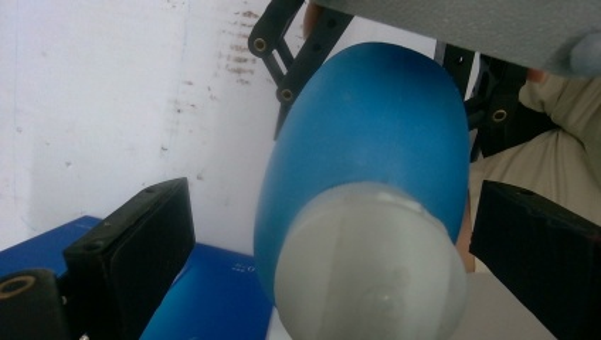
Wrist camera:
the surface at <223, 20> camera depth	31.9 cm
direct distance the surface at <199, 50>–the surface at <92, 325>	31.4 cm
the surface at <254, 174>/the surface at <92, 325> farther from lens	the surface at <254, 174>
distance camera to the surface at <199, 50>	32.5 cm
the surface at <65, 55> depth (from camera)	33.2 cm
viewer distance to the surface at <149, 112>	34.0 cm
